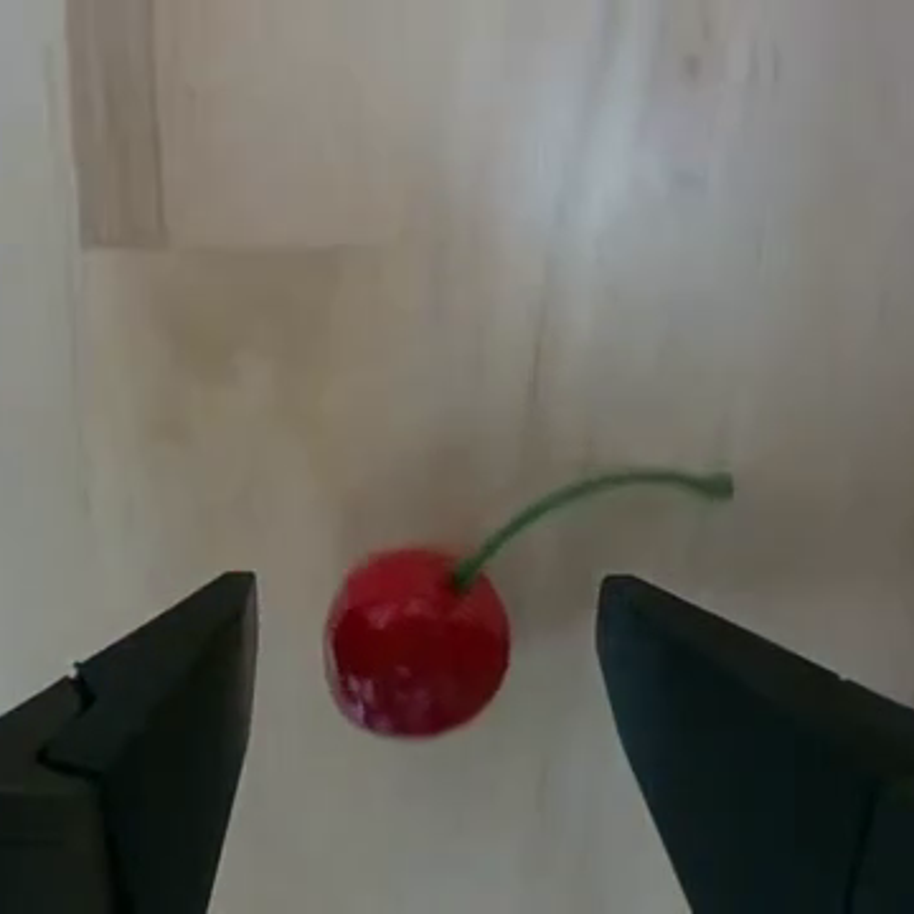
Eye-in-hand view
Tell me whether the hand should shift up or down, as the wrist camera sees it, to point at the cherry at pixel (417,641).
down
